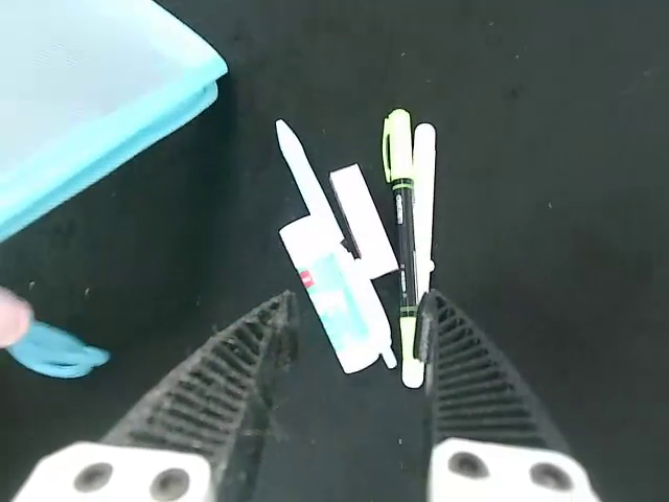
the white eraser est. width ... 1.8 cm
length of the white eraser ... 6.5 cm
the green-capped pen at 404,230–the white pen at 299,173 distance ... 6.8 cm
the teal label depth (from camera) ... 25.9 cm
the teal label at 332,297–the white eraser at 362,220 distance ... 4.7 cm
